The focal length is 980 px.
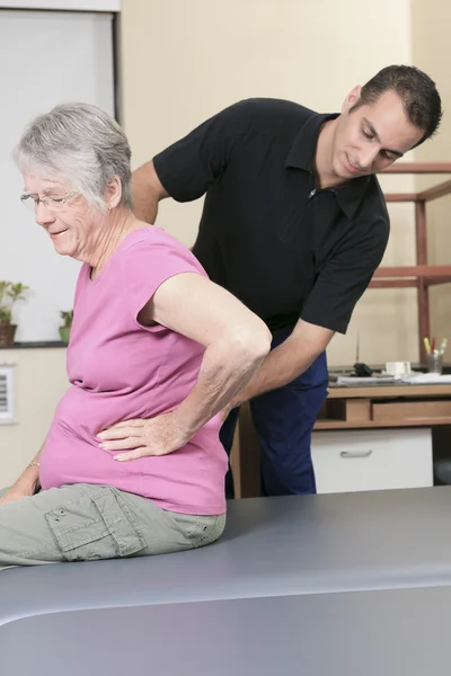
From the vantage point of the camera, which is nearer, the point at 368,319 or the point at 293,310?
the point at 293,310

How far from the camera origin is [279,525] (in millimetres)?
1737

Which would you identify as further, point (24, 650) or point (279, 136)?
point (279, 136)

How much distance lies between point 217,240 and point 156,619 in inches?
44.9

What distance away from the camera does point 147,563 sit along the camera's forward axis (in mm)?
1494

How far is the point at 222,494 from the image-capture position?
1.60 m

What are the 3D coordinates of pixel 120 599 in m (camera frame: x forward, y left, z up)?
(1.35, 0.15, -0.36)

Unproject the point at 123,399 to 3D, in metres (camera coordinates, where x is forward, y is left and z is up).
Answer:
(1.47, 0.15, -0.09)

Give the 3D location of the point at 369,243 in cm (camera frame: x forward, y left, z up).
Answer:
(215, -32, 21)

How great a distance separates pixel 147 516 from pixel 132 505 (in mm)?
31

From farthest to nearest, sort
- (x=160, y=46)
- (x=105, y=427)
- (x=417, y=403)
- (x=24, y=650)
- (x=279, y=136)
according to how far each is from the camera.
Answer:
(x=160, y=46) → (x=417, y=403) → (x=279, y=136) → (x=105, y=427) → (x=24, y=650)

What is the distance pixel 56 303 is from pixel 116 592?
2.65 m

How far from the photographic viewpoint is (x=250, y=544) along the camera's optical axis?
1.61 meters

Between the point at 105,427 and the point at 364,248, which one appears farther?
the point at 364,248

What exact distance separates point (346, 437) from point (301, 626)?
148 cm

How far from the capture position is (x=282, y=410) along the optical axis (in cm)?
232

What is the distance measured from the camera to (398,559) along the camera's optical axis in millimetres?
1520

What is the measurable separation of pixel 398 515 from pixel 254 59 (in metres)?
2.47

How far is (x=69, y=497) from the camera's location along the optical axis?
148 cm

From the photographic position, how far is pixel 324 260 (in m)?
2.17

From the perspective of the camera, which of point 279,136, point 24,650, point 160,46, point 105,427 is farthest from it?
point 160,46

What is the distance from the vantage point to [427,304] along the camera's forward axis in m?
3.84

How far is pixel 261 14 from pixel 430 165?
38.2 inches
